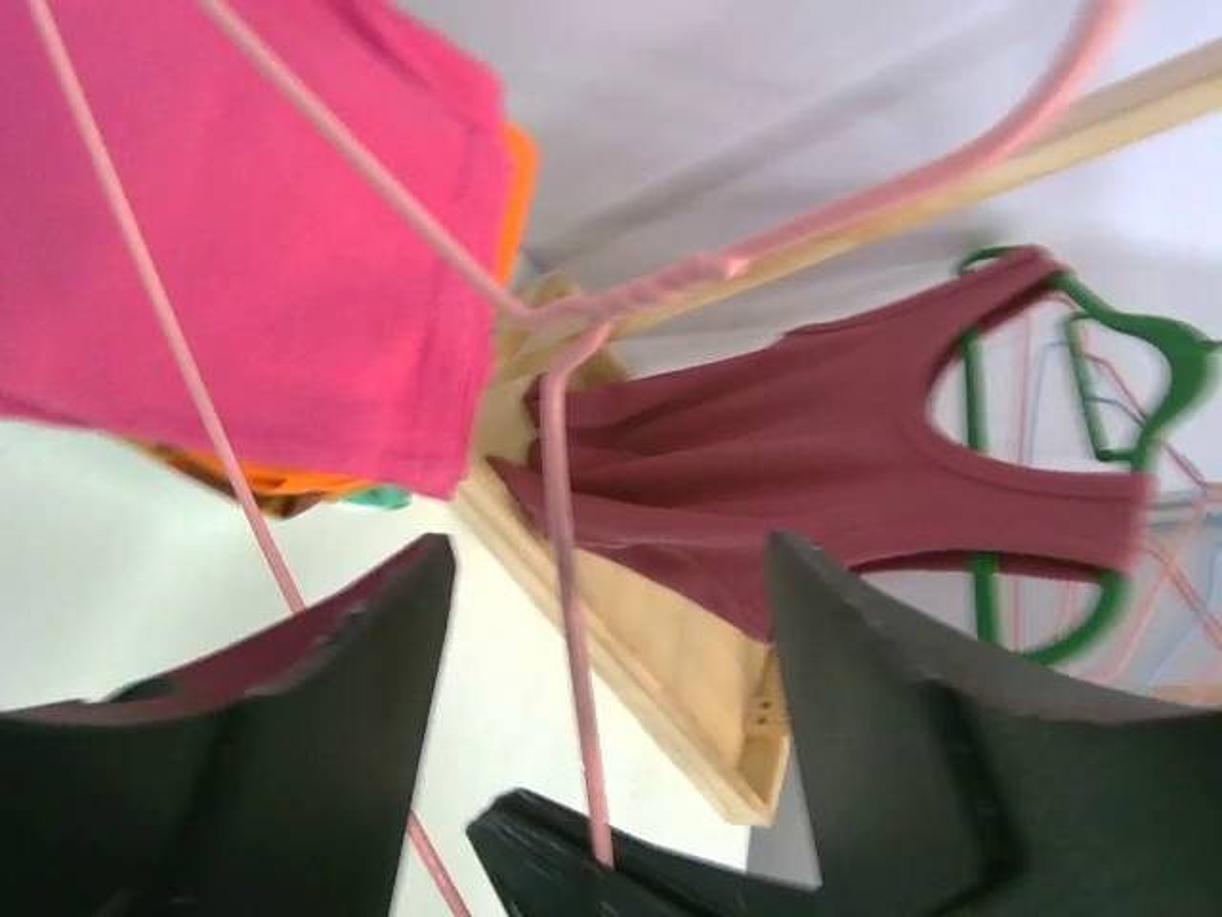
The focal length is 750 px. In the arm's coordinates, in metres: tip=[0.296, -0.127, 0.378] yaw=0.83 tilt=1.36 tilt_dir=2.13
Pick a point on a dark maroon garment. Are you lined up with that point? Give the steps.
Dark maroon garment: pixel (808, 438)
Spot straight below the gripper: (41, 660)
Error right in the picture ≈ 0.363 m
Error up in the picture ≈ 0.165 m
Picture right, in the arm's axes = (cos(yaw), sin(yaw)) = (cos(0.83), sin(0.83)) = (0.675, 0.738)
Picture up, in the arm's axes = (-sin(yaw), cos(yaw)) = (-0.738, 0.675)
Move = error right * picture right + error up * picture up = 0.363 * (0.675, 0.738) + 0.165 * (-0.738, 0.675) = (0.123, 0.379) m
Target = tip + move = (0.296, -0.127) + (0.123, 0.379) = (0.419, 0.252) m
Length of the move = sqrt(0.123^2 + 0.379^2) = 0.398 m
Lined up (within 0.02 m)? 0.398 >= 0.02, so no
